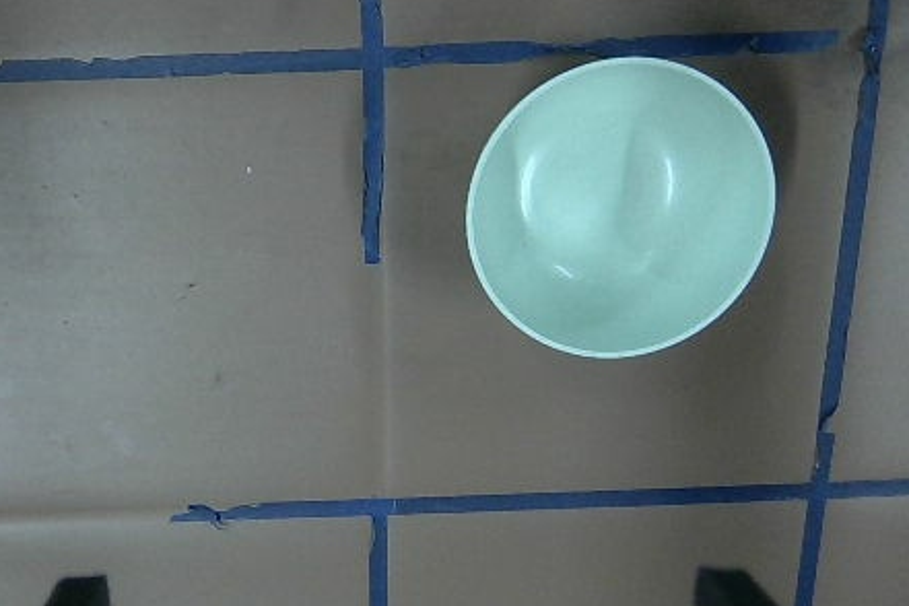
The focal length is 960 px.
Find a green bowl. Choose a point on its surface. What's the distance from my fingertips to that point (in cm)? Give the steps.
Where the fingertips would meet: pixel (396, 594), depth: about 16.0 cm
Green bowl: pixel (621, 192), depth: about 45.8 cm
Ahead = object depth - fingertip depth = 45.8 - 16.0 = 29.8 cm
Right of the fingertips: about 12.9 cm
Down from the fingertips: about -8.5 cm
Straight-line distance = sqrt(ahead^2 + right^2 + down^2) = sqrt(29.8^2 + 12.9^2 + (-8.5)^2) = 33.6 cm
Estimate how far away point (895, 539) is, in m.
0.517
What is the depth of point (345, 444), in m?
0.498
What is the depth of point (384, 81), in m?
0.448
